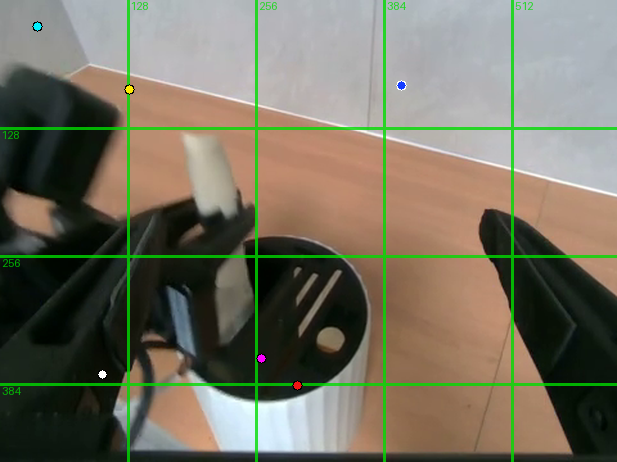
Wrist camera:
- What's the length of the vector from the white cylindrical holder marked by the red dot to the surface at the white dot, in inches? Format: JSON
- {"estimate_in": 8.7}
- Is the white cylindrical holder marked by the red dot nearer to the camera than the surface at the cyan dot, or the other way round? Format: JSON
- {"estimate": "white cylindrical holder marked by the red dot"}
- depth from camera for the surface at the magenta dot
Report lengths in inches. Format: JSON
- {"estimate_in": 11.7}
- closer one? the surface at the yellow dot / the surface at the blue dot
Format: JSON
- {"estimate": "surface at the blue dot"}
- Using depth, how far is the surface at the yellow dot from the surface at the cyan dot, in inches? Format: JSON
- {"estimate_in": 9.5}
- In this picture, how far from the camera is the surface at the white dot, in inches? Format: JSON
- {"estimate_in": 3.2}
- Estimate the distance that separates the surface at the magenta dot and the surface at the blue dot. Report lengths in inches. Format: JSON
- {"estimate_in": 21.8}
